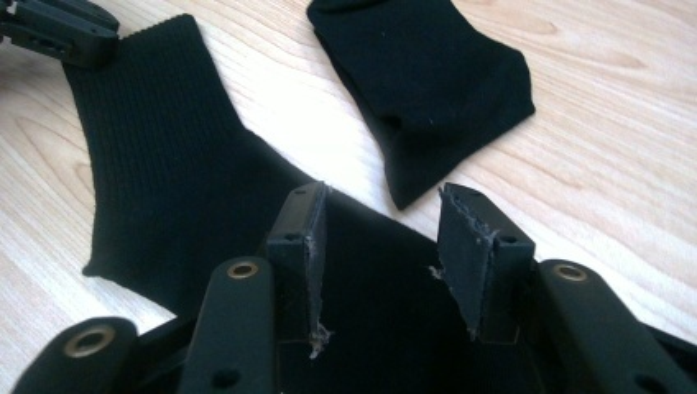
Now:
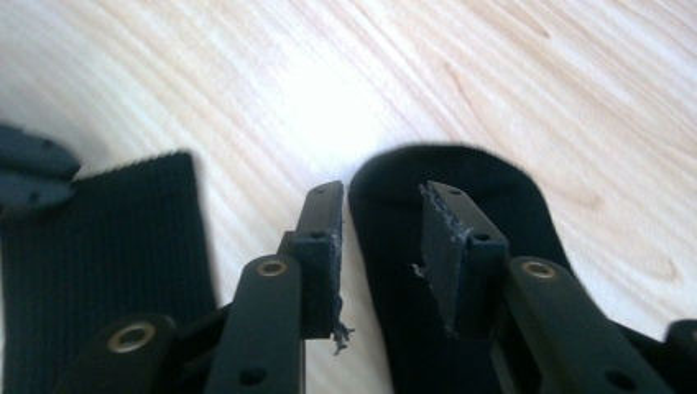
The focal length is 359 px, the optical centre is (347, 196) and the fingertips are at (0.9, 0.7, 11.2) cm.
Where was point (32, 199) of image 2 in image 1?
[93, 31]
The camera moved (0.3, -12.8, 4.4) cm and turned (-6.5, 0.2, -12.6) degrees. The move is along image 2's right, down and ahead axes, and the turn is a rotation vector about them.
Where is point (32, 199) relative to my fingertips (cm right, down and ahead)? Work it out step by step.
In image 1: (93, 31)
Lens distortion: small
With the camera's turn undone = (93, 31) rotated by (6.5, -0.2, 12.6) degrees = (123, -79)
Parallax in y = -79 - 199 = -278 px
Pixels from centre = -79 - 196 = -275 px
Depth = (focal length * move down - pixels from centre * move ahead) / parallax = (359 * (-12.8) - (-275) * 4.4) / (-278) = (-4595.2 - (-1210)) / (-278) = -3385.2 / (-278) = 12.2 cm
Right of the camera ~ -10.9 cm
Down from the camera ~ 0.1 cm
From the fingertips = (right, down, depth) - fingertips = (-10.9, 0.1, 12.2) - (0.9, 0.7, 11.2) = (-11.8, -0.6, 1.0) cm
Is that point where the fingertips would close? no
